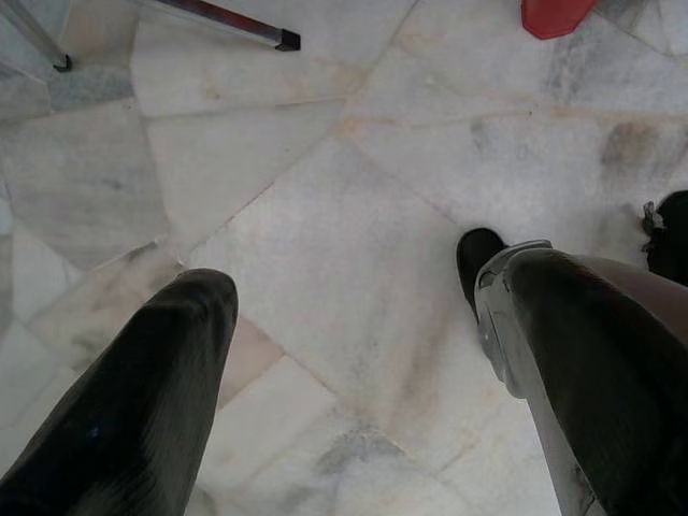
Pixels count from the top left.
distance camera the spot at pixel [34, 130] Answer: Somewhere near 0.750 meters.
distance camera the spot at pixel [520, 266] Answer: Somewhere near 0.101 meters.
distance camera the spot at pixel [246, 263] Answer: Somewhere near 0.688 meters.
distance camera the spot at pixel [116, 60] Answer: Somewhere near 0.701 meters.
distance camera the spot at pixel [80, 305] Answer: Somewhere near 0.766 meters.
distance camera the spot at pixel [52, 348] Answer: Somewhere near 0.793 meters.
